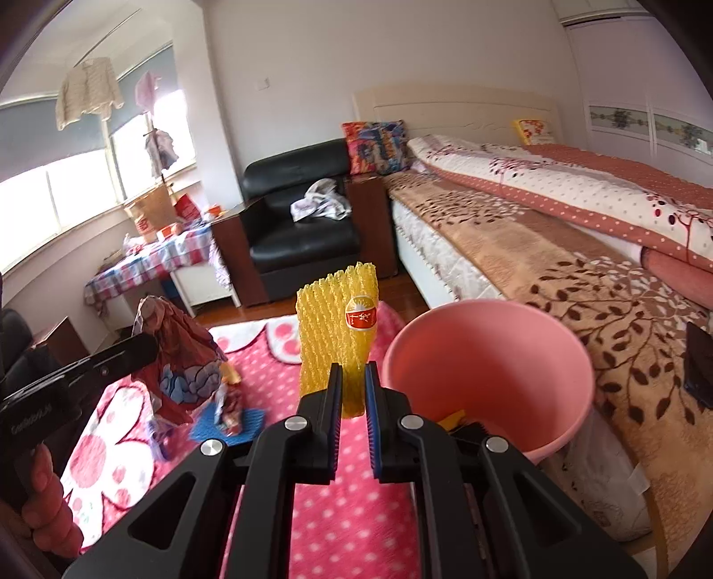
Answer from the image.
**Question:** Looking at this photo, would you say the spot at (497, 291) is nearer to the camera than the spot at (216, 422)?
**Answer:** no

**Question:** depth from camera for the pink bin at pixel (490, 356)
(in centimeters)
**Answer:** 35.0

**Question:** I'm wondering how far the spot at (390, 296) is from the pink bin at pixel (490, 356). (in centimeters)
**Answer:** 99.9

**Question:** which is nearer, the spot at (333, 493) or the spot at (420, 273)
**Answer:** spot at (333, 493)

**Question:** If I'm looking through this camera, how far away is the spot at (386, 212)? (in centimeters)
**Answer:** 129.7

